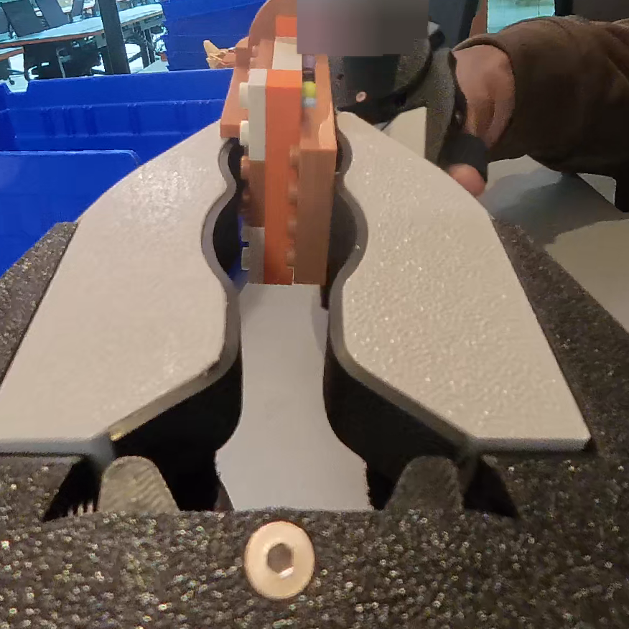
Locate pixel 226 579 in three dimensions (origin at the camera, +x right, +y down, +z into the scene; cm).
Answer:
(-0.8, 2.1, 5.6)

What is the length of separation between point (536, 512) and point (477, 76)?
1.050ft

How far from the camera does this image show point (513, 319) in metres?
0.08

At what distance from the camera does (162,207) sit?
9.5 centimetres

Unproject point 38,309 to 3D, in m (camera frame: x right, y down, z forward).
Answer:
(-0.038, -0.002, 0.079)

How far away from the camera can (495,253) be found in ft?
0.29

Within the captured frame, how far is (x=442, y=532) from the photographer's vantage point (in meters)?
0.06

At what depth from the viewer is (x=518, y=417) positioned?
0.07 metres

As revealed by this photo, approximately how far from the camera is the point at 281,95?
98 mm

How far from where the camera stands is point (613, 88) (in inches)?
14.28

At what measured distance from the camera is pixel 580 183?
43.6 centimetres

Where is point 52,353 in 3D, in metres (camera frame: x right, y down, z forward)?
(-0.033, 0.004, 0.075)

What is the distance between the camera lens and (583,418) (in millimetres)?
72
